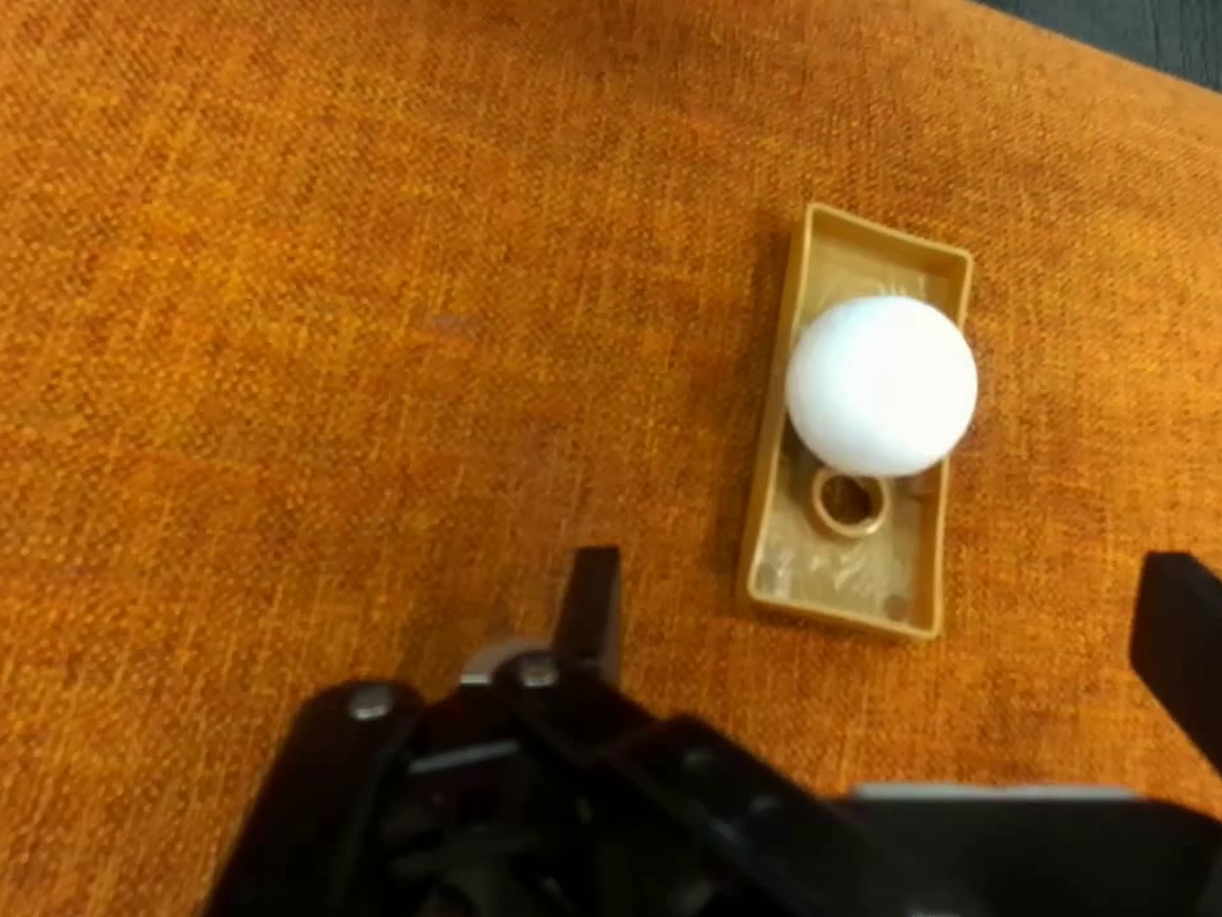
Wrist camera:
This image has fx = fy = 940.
**I'm curious how wide the white ball is. Report lengths in cm.**
around 3.7 cm

**please estimate depth for the cloth
Report lengths in cm.**
around 18.4 cm

